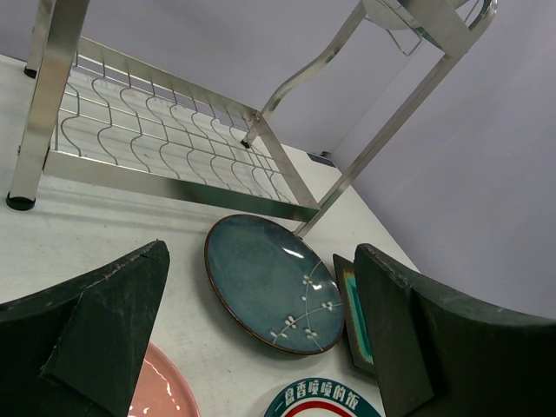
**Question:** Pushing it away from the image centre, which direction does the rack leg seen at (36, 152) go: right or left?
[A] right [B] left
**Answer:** B

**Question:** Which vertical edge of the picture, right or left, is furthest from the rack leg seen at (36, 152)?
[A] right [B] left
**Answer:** A

